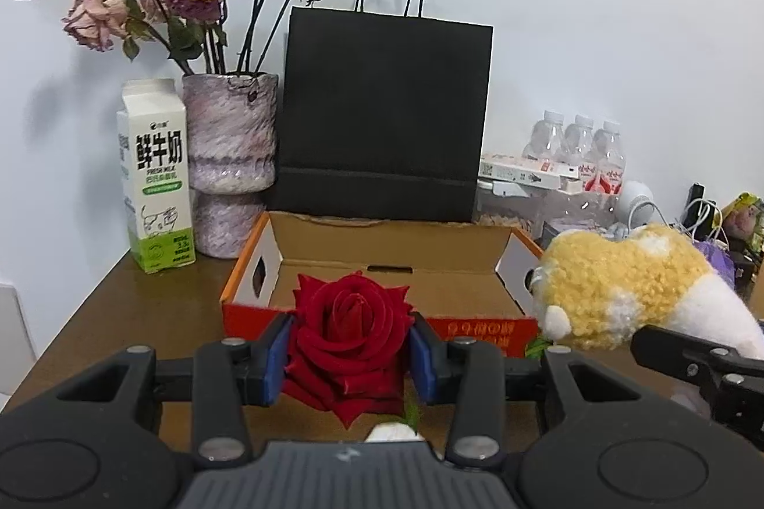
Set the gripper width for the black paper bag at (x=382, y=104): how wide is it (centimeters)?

About 24.8 centimeters, judging by the image.

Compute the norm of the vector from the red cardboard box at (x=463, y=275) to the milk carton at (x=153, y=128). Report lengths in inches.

approx 16.8 inches

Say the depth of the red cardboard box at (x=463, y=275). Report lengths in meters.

I'd estimate 0.559 meters.

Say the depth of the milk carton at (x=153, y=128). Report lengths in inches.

About 17.8 inches from the camera.

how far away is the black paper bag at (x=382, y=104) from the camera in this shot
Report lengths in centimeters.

About 51.2 centimeters from the camera.

